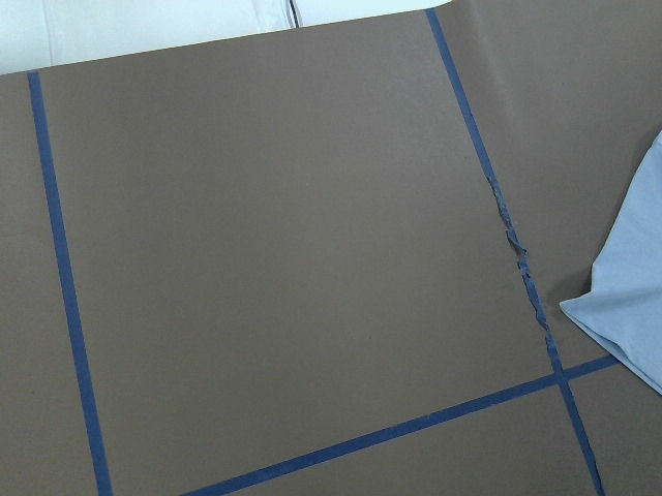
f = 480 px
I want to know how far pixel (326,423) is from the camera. 408 millimetres
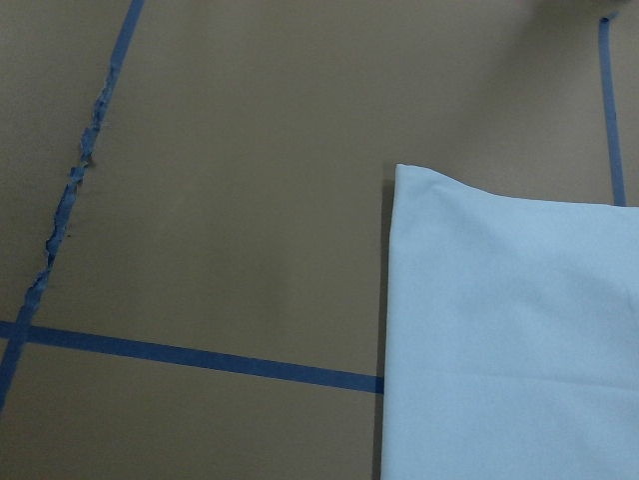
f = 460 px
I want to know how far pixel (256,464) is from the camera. 271 millimetres
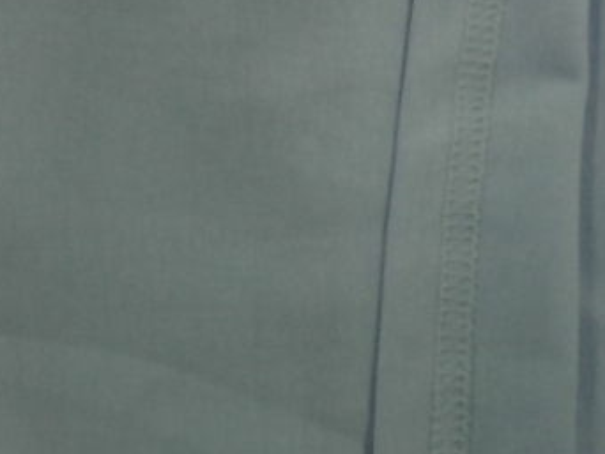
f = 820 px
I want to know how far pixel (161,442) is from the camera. 165 millimetres
